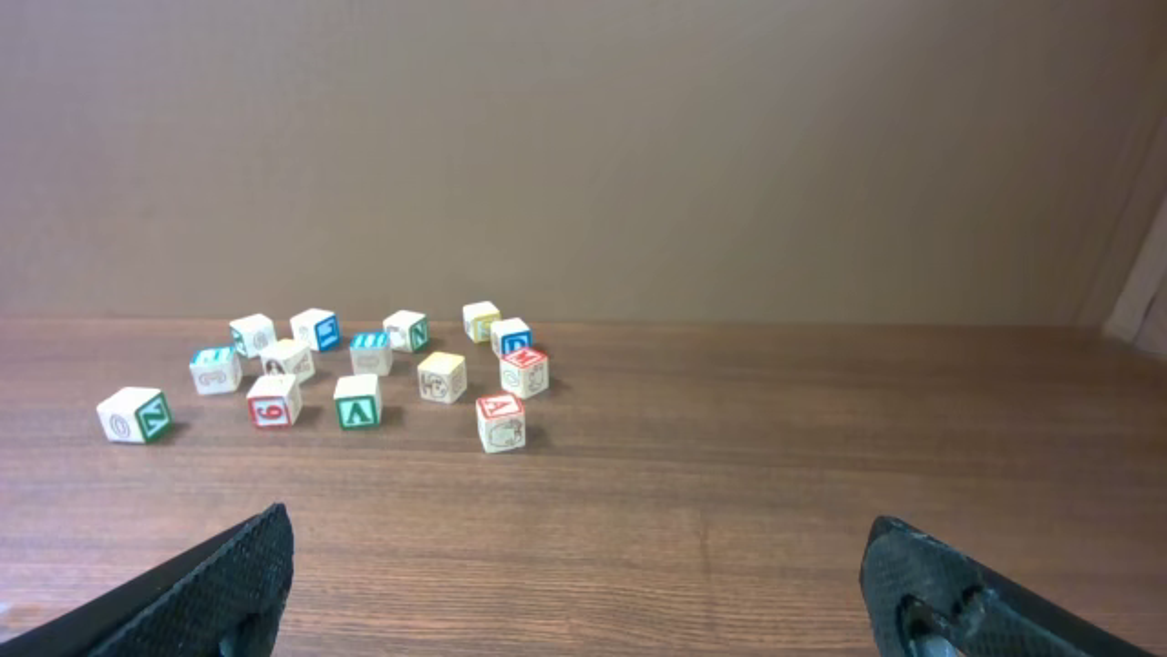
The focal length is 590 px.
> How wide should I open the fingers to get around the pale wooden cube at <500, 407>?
It's about 3.3 centimetres across.
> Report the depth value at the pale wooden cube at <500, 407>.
I'd estimate 43.2 centimetres.
